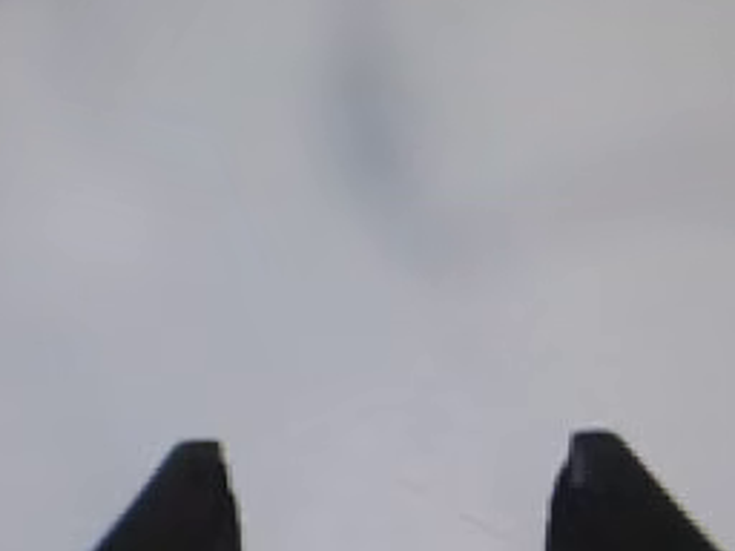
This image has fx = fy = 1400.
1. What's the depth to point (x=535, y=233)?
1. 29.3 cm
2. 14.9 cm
1
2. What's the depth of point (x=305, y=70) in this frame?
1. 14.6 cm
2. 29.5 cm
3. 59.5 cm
2
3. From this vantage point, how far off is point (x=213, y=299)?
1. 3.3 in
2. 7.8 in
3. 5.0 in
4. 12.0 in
4
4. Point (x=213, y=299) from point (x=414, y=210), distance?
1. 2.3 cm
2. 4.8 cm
2
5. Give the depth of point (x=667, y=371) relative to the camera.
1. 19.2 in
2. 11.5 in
2
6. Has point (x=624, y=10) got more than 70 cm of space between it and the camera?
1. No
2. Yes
1
